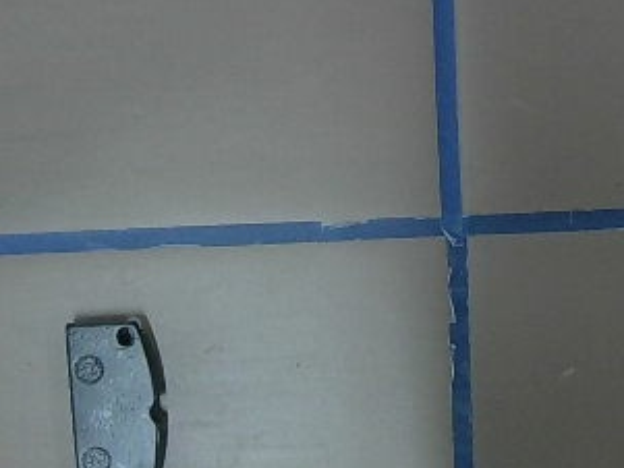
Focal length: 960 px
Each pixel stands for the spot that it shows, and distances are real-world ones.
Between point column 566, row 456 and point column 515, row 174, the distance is 5.5 inches.
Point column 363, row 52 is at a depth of 17.8 inches.
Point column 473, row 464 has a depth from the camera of 18.2 inches.
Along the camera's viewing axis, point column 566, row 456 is 18.1 inches out.
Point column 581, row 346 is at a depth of 17.9 inches.
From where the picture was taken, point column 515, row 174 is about 17.7 inches away.
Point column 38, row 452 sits 19.0 inches from the camera.
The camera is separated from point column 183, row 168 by 18.3 inches.
